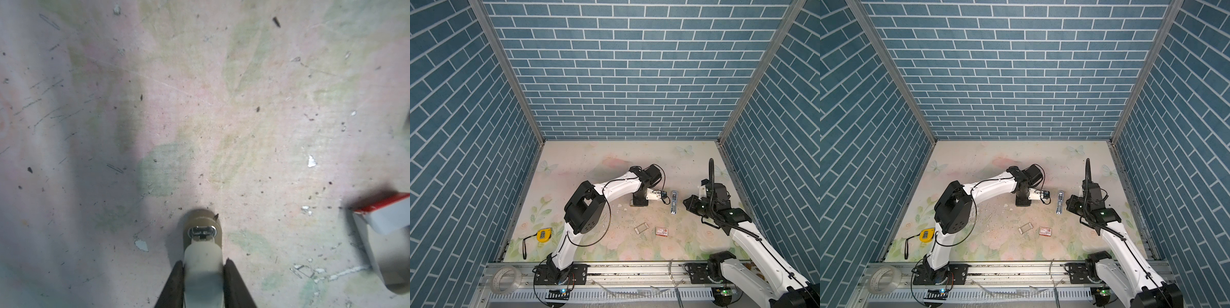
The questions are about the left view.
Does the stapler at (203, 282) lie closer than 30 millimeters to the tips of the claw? yes
